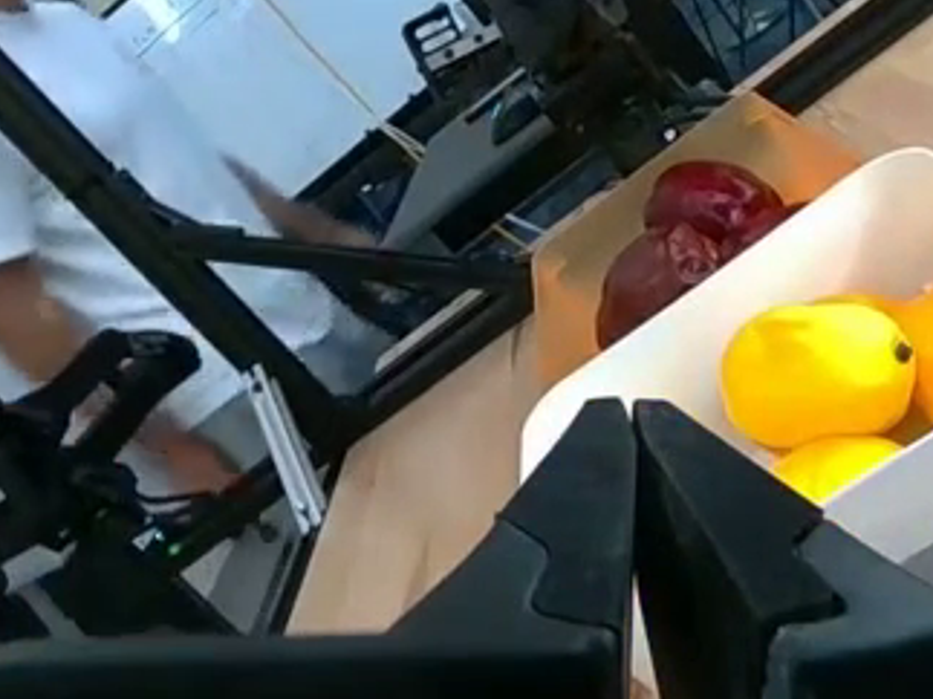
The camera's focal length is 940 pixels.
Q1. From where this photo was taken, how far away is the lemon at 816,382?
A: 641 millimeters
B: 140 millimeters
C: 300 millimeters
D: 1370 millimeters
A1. C

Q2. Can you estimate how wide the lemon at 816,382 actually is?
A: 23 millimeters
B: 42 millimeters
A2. B

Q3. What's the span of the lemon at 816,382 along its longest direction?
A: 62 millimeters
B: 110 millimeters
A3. A

